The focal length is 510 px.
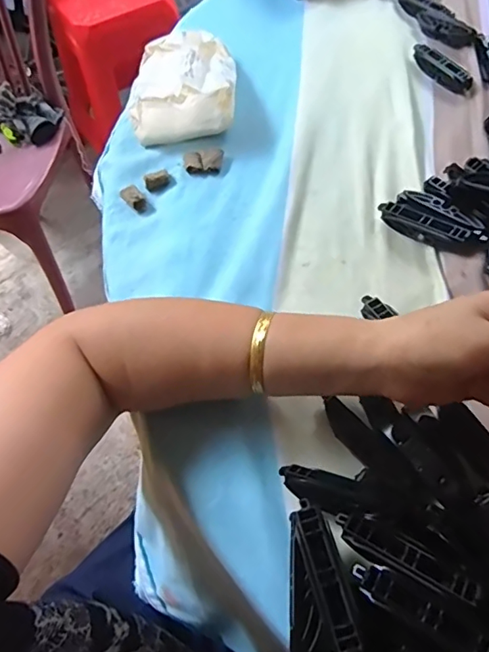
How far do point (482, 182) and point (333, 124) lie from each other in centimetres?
16.5

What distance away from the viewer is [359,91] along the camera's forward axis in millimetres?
537

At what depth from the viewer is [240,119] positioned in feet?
1.73

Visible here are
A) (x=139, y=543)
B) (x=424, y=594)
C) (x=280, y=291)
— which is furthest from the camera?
(x=139, y=543)

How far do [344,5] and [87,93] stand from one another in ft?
3.75

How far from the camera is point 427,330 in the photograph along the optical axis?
10.83 inches

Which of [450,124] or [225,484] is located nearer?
[225,484]

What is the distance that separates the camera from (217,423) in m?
0.36

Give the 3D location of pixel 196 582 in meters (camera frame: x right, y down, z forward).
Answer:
(-0.037, 0.199, 0.394)

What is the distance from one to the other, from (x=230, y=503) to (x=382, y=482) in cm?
9.9

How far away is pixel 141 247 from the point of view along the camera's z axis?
0.45 meters

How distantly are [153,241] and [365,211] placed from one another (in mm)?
191

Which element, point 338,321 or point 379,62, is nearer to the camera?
point 338,321

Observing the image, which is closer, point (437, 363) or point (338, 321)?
point (437, 363)

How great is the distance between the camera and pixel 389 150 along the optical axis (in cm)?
48.7

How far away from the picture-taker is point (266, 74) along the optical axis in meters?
0.57

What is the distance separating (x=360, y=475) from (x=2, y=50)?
155.3 cm

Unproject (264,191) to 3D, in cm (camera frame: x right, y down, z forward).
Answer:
(1.9, -12.4, 47.1)

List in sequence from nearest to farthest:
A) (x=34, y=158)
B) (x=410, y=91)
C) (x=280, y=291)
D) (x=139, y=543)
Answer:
(x=280, y=291) < (x=139, y=543) < (x=410, y=91) < (x=34, y=158)

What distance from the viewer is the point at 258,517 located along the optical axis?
12.94 inches

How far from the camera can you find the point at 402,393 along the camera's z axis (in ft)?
0.98

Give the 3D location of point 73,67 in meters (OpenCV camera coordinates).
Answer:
(-0.505, -0.763, 1.500)

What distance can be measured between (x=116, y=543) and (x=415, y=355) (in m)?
0.43
